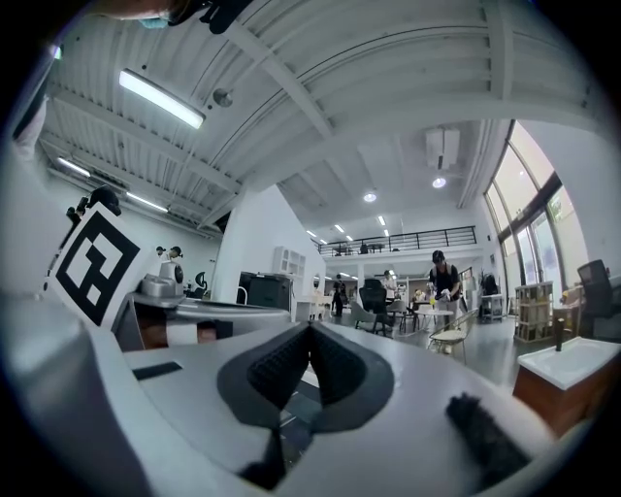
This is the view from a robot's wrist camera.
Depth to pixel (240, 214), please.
Somewhere near 1.94 m.
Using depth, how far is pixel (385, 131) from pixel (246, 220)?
~2.04 m
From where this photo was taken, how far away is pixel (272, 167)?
About 1.76 m.
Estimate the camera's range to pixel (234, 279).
Looks like 1.77 m.
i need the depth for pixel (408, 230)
The camera is 5.87 m from pixel (408, 230).
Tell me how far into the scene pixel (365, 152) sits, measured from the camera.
Looks like 4.61 m.
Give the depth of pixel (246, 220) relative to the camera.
I'd say 2.03 m.
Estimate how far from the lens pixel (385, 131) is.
The camera is 1.06 m from pixel (385, 131).
